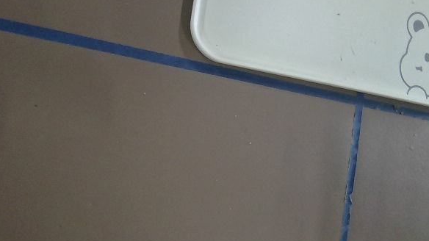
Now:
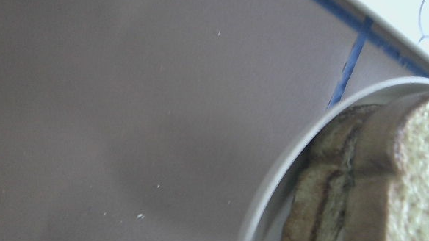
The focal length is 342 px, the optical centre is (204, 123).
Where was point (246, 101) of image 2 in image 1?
[285, 157]
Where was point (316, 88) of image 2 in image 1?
[338, 127]
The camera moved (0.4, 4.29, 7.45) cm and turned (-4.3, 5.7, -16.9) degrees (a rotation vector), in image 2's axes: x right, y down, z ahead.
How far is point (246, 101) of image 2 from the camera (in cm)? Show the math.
Same point in image 1: (285, 157)
Lens distortion: small
Corrected for the turn = (285, 157) rotated by (4.3, -5.7, 16.9) degrees = (241, 148)
Disparity in y = 148 - 101 = 47 px
Pixels from centre = 148 - 123 = 25 px
Depth = (focal length * move down - pixels from centre * move ahead) / disparity = (342 * 4.29 - 25 * 7.45) / 47 = (1467.18 - 186.25) / 47 = 1280.93 / 47 = 27.3 cm
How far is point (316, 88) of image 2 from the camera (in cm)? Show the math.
Same point in image 1: (338, 127)
Lens distortion: small
Corrected for the turn = (338, 127) rotated by (4.3, -5.7, 16.9) degrees = (297, 135)
Disparity in y = 135 - 88 = 47 px
Pixels from centre = 135 - 123 = 12 px
Depth = (focal length * move down - pixels from centre * move ahead) / disparity = (342 * 4.29 - 12 * 7.45) / 47 = (1467.18 - 89.4) / 47 = 1377.78 / 47 = 29.3 cm
